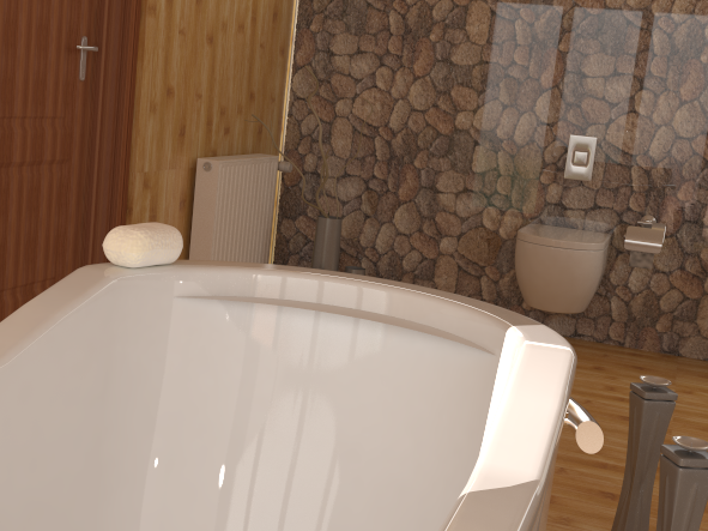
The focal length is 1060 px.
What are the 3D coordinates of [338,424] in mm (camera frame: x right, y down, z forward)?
(-30, 301, 2010)

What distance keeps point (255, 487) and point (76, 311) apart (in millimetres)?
526

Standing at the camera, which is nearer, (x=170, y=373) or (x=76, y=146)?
(x=170, y=373)

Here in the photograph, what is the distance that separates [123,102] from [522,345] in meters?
2.56

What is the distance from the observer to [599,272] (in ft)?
15.1

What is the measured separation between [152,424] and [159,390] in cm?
7

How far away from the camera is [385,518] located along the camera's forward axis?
76.1 inches

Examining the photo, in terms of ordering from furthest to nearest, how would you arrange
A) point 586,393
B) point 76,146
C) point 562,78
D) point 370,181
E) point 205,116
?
point 370,181 > point 562,78 > point 205,116 > point 586,393 > point 76,146

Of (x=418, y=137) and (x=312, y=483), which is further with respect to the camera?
(x=418, y=137)

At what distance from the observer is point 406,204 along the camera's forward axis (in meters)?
5.18

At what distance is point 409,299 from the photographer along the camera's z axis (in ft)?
6.45

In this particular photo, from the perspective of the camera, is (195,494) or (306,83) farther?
(306,83)

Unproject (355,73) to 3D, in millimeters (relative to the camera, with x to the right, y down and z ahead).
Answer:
(3, -928, 5171)

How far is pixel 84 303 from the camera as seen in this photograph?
5.71ft

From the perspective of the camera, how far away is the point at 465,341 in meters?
1.85

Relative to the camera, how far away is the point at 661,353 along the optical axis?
4.91 m

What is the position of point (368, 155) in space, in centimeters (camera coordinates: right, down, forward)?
(7, -54, 520)

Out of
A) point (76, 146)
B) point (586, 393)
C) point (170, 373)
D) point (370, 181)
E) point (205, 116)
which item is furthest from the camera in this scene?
point (370, 181)

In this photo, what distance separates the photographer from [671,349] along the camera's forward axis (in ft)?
16.1

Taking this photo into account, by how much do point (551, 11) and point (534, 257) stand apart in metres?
1.16

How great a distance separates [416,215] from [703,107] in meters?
1.36

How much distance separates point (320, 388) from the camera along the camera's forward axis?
6.64 ft

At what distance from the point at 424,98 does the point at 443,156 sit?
0.94 ft
